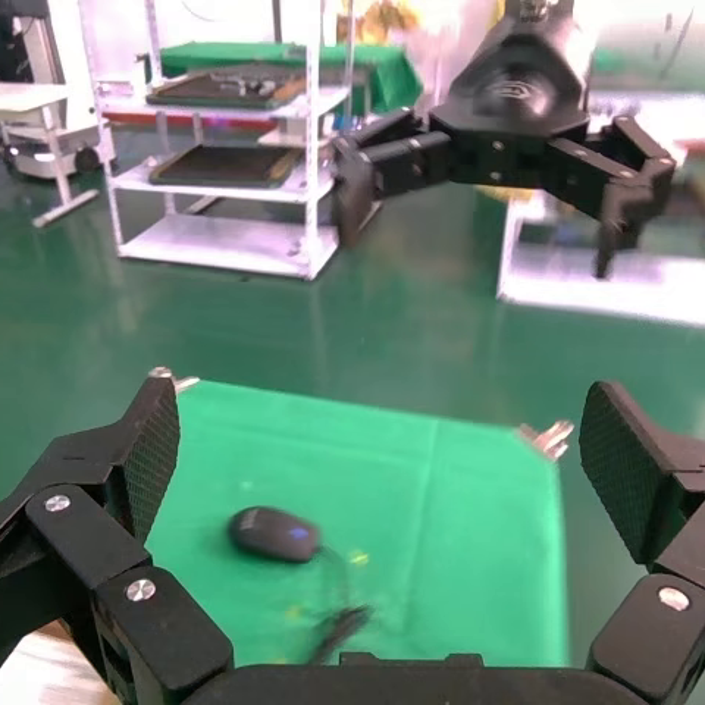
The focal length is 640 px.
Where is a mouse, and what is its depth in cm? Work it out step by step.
Position in the image: (272, 535)
Opposite edges: (267, 558), (281, 510)
Apparent size = √((281 - 267)² + (558 - 510)²) = 50 px
True size ≈ 5.2 cm
Depth = focal length · true size / apparent size = 640 · 5.2 / 50 = 66.6 cm
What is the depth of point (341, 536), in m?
0.69
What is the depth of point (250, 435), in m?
0.82
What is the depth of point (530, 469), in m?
0.77
